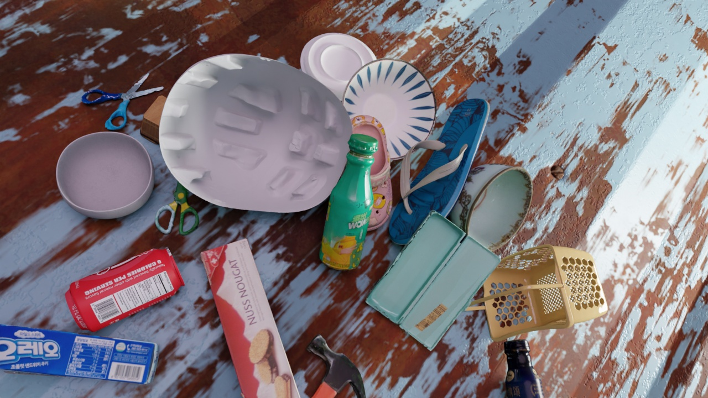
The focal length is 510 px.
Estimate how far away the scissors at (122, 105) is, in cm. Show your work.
Edge pixels: (116, 130), (161, 86)
Real span across the line of sight ~ 10.7 cm
Apparent span = sqrt((161 - 116)**2 + (130 - 86)**2) = 63 px
Depth = focal length * real span / apparent span = 510 * 10.7 / 63 = 86.6 cm
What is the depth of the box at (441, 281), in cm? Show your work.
Edge pixels: (470, 236), (402, 329)
Real span across the line of sight ~ 18.2 cm
Apparent span = sqrt((470 - 402)**2 + (329 - 236)**2) = 115 px
Depth = focal length * real span / apparent span = 510 * 18.2 / 115 = 80.7 cm
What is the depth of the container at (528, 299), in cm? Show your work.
Edge pixels: (465, 309), (598, 276)
Real span across the line of sight ~ 21.6 cm
Apparent span = sqrt((598 - 465)**2 + (309 - 276)**2) = 137 px
Depth = focal length * real span / apparent span = 510 * 21.6 / 137 = 80.4 cm
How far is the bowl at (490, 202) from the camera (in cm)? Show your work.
Edge pixels: (520, 166), (482, 245)
Real span across the line of sight ~ 15.2 cm
Apparent span = sqrt((520 - 482)**2 + (245 - 166)**2) = 88 px
Depth = focal length * real span / apparent span = 510 * 15.2 / 88 = 88.1 cm
